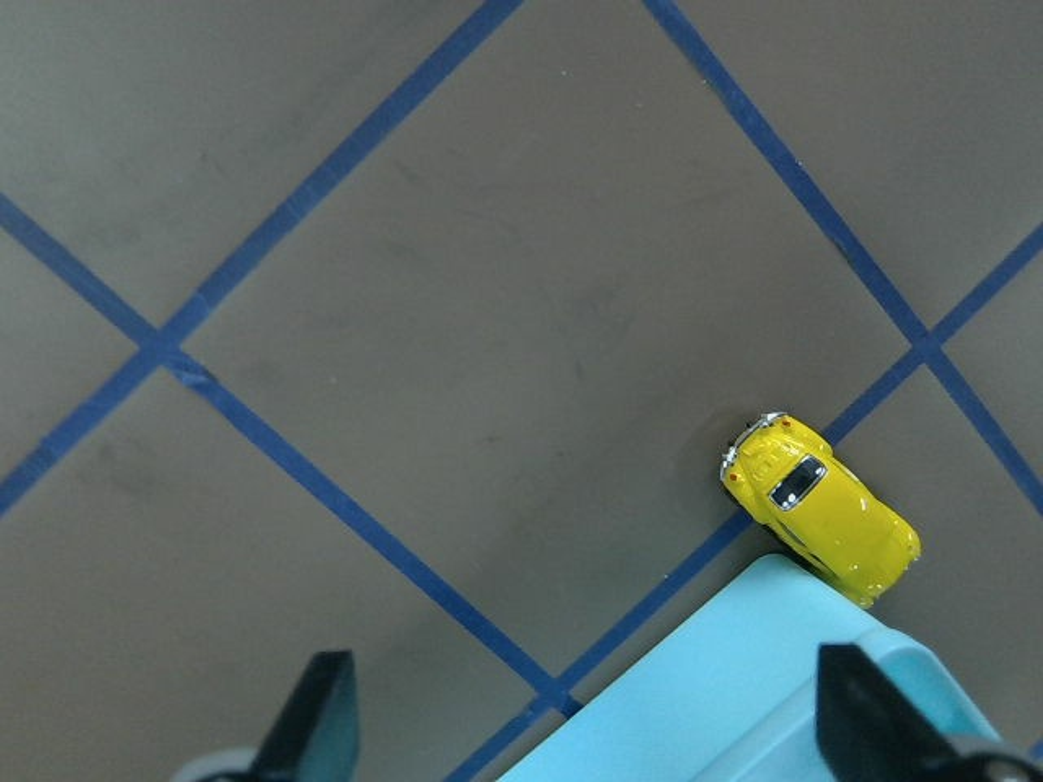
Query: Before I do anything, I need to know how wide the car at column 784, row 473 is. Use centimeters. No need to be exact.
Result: 4 centimeters
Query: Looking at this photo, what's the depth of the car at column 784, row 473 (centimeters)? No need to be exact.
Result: 32 centimeters
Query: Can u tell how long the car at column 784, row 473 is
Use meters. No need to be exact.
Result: 0.10 meters
